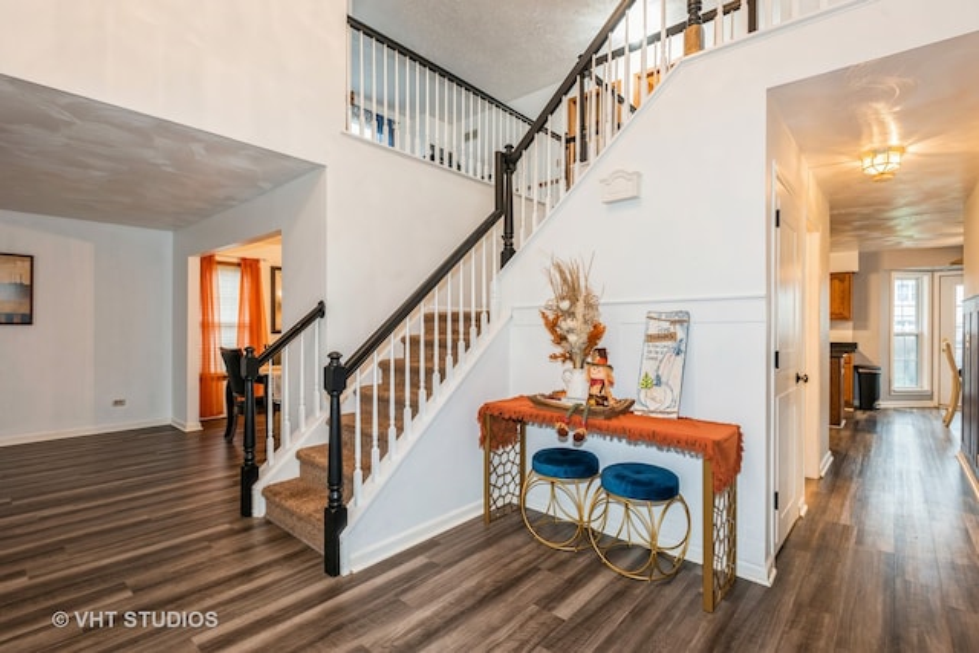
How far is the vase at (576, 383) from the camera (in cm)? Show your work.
Opposite edges: (575, 368), (575, 403)
Real size ≈ 21.1 cm
Apparent size = 403 - 368 = 35 px
Focal length ≈ 480 px
Depth = focal length · real size / apparent size = 480 · 21.1 / 35 = 289.4 cm
